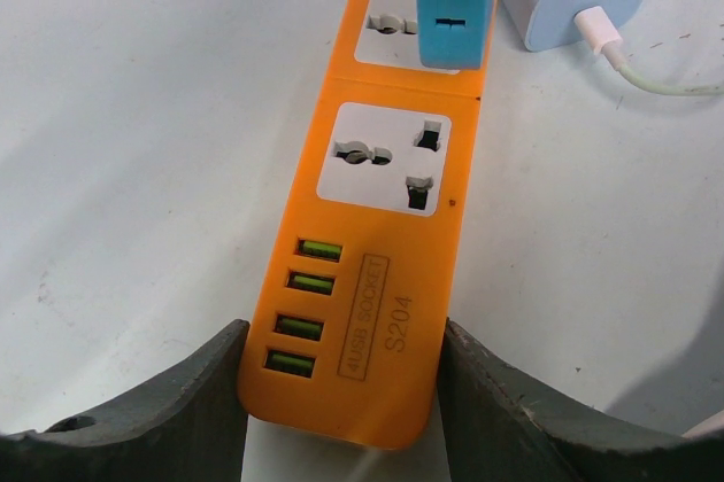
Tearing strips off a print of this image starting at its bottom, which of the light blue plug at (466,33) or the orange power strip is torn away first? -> the orange power strip
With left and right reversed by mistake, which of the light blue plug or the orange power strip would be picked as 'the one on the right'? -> the orange power strip
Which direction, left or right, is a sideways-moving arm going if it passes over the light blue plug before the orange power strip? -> left
